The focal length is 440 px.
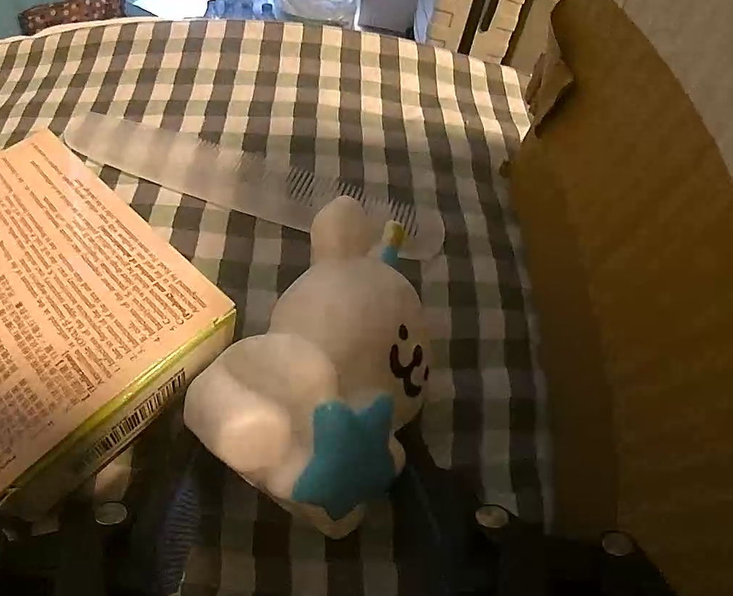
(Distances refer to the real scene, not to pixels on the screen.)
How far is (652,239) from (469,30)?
1.419 meters

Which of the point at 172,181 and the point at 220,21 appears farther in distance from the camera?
the point at 220,21

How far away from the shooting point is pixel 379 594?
0.291 feet

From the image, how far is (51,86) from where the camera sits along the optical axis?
152 millimetres

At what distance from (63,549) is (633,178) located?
0.457ft

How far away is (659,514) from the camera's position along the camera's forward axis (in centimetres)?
7.0

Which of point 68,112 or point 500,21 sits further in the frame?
point 500,21

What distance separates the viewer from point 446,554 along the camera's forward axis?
2.63 inches

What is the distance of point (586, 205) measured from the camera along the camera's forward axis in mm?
111

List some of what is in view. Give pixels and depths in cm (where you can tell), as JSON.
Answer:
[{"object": "white plush toy", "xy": [302, 394], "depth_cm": 7.6}, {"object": "checked tablecloth", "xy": [266, 70], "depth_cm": 17.2}, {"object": "clear plastic comb", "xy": [230, 171]}, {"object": "printed box", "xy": [50, 300]}, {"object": "tall cardboard box", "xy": [698, 264]}]

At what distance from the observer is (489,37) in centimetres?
121.3

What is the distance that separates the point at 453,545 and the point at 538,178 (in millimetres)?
117

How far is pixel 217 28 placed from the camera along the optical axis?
178 mm

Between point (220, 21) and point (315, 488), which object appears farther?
point (220, 21)

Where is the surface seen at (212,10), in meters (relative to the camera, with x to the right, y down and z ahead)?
(-0.438, -0.901, 1.108)

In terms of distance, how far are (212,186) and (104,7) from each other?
5.023ft

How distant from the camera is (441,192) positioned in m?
0.156

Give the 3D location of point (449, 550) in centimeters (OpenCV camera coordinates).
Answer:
(1.6, 4.3, 6.7)
